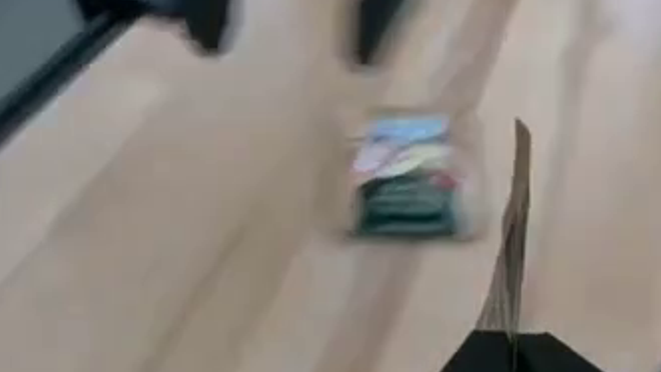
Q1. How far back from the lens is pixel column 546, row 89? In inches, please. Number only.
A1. 12.6

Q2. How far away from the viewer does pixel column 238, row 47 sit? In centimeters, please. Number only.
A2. 34.7

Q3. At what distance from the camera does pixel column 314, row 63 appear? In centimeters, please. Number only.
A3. 33.8

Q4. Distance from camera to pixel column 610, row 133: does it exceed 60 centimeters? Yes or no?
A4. no

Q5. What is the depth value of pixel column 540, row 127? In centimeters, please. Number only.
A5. 30.2

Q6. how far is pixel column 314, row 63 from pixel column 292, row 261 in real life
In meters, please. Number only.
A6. 0.122

